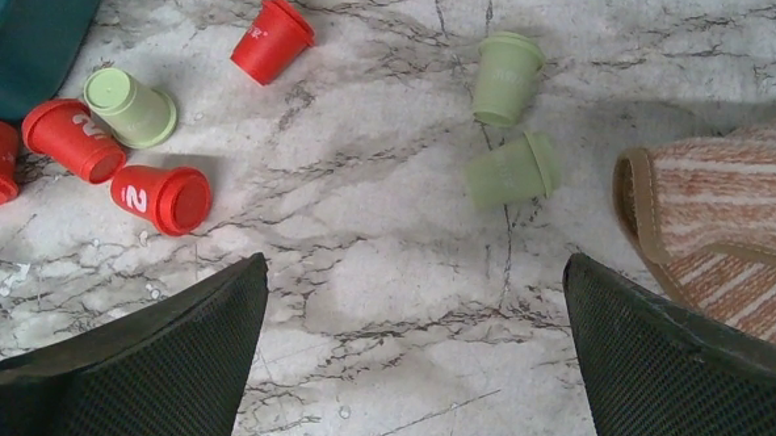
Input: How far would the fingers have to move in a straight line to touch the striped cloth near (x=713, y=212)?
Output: 0.137 m.
